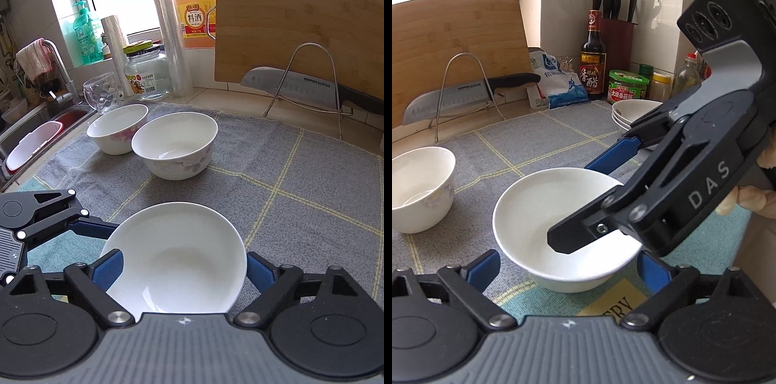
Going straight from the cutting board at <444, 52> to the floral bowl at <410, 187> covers 0.28 m.
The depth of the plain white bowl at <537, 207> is 0.19 m.
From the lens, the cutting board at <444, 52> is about 0.31 m away.
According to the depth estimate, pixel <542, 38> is 0.49 m from the camera.
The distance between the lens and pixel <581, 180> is 0.20 m.
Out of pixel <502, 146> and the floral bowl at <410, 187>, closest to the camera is the floral bowl at <410, 187>.
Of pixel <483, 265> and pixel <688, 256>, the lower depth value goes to pixel <483, 265>.
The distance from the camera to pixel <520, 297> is 0.16 m.
